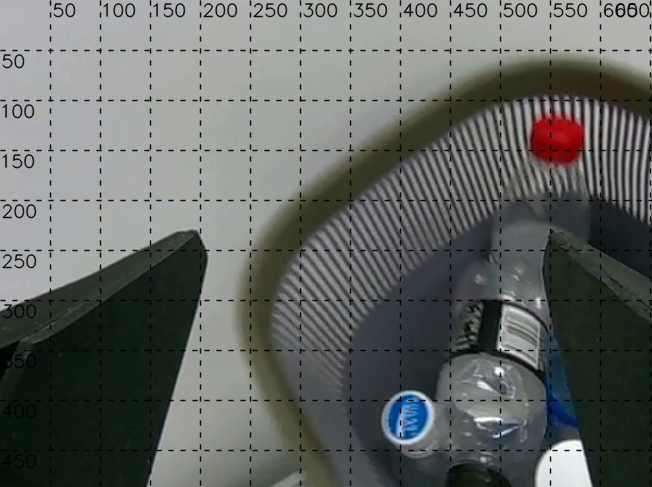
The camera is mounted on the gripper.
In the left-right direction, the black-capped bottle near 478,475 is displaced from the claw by five centimetres right.
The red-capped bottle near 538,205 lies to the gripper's right.
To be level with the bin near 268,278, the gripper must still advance eight centimetres.
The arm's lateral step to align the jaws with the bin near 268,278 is six centimetres left.
